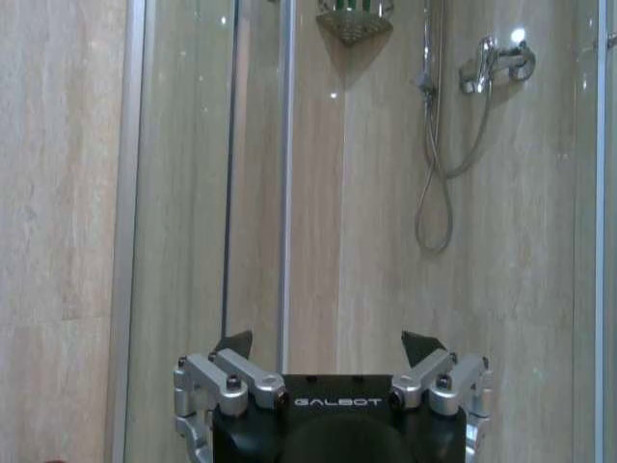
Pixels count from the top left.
[INFO] the spot at pixel 331,283 distance from lens: 120.8 centimetres
[INFO] far object the spot at pixel 579,56 vs the spot at pixel 58,301: the spot at pixel 579,56
[INFO] distance from camera to the mixer tap at 492,63: 93.6 centimetres
[INFO] the spot at pixel 399,146 / the spot at pixel 320,164 distance: 29.4 centimetres
